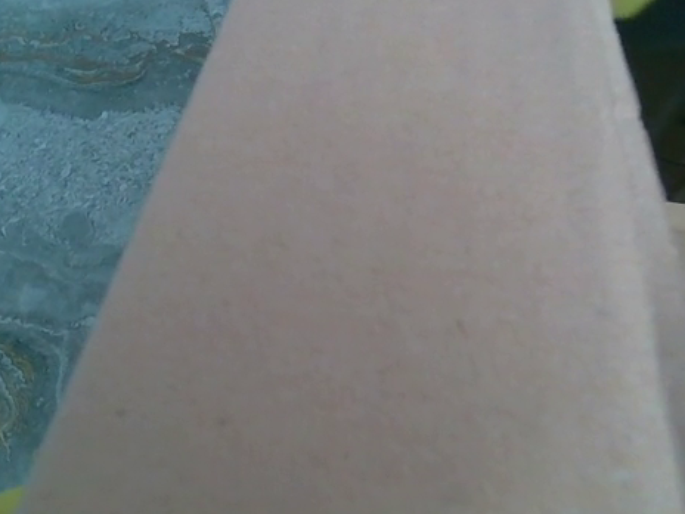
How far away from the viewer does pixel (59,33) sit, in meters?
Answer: Roughly 0.230 meters.
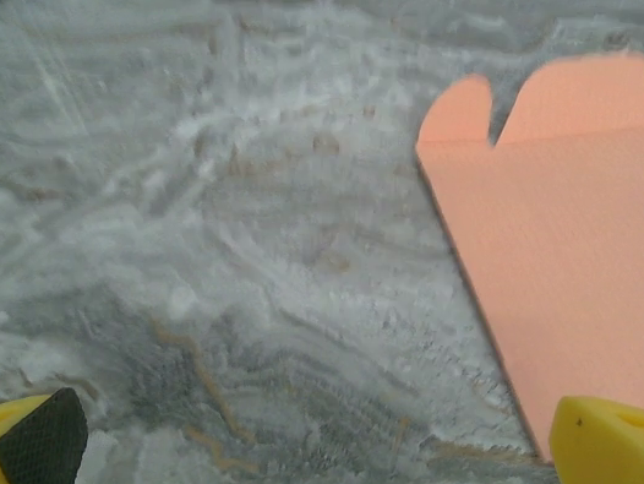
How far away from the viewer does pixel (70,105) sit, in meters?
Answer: Roughly 0.266 meters.
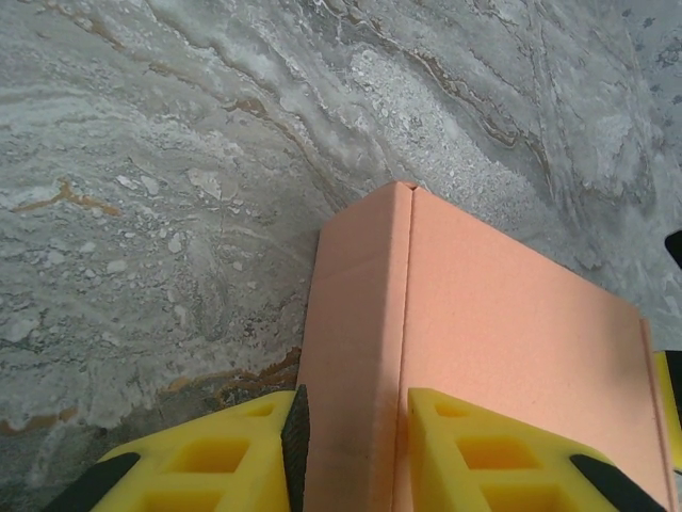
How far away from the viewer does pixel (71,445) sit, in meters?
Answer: Roughly 0.088 meters.
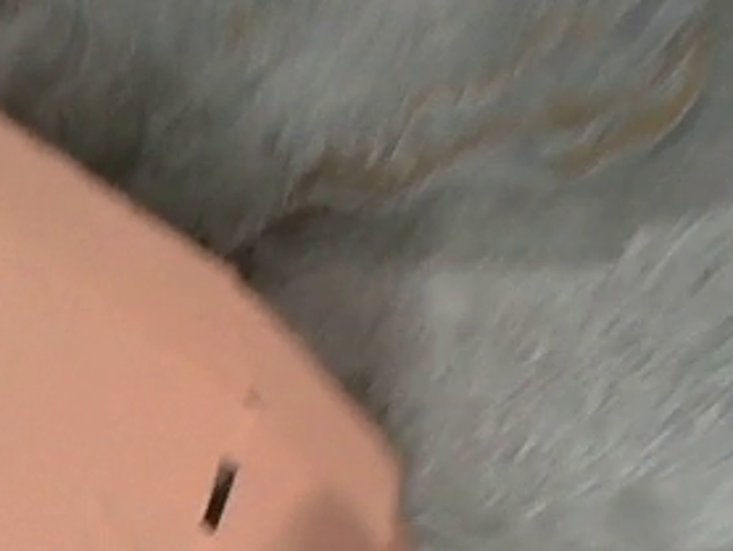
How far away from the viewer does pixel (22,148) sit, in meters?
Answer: Roughly 0.206 meters.
